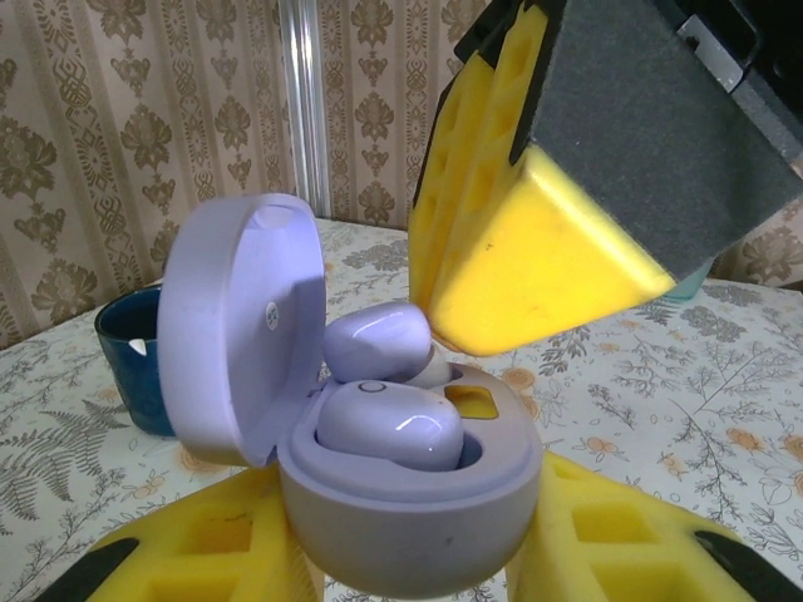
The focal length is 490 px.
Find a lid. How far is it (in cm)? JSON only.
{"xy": [244, 291], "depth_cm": 7.7}
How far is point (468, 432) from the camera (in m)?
0.071
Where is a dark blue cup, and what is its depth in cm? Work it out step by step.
Position in the image: (127, 320)
Endpoints: (126, 295), (139, 426)
Apparent size = sqrt((139 - 126)^2 + (426 - 295)^2) = 132 px
Real size ≈ 9.4 cm
Distance = focal length * real size / apparent size = 490 * 9.4 / 132 = 34.9 cm
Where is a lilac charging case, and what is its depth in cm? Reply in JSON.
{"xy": [397, 532], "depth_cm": 5.6}
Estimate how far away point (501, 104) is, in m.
0.088
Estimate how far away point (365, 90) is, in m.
0.746
